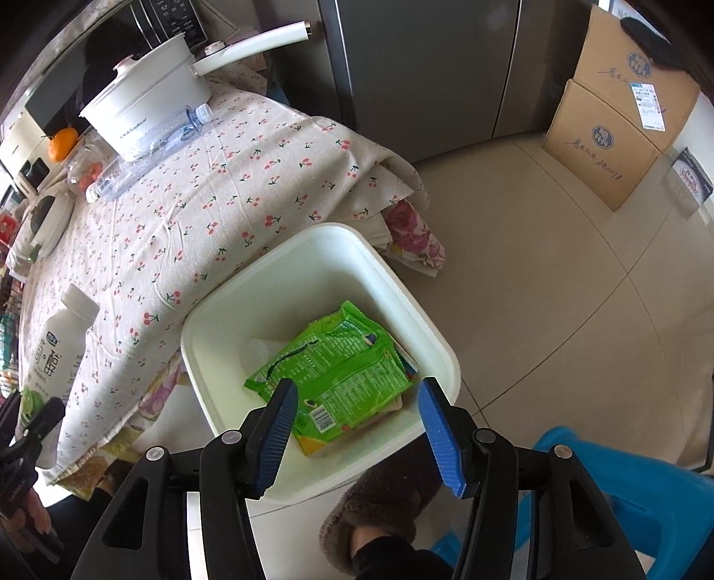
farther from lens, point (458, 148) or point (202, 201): Point (458, 148).
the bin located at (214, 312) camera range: 268mm.
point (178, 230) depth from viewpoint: 236mm.
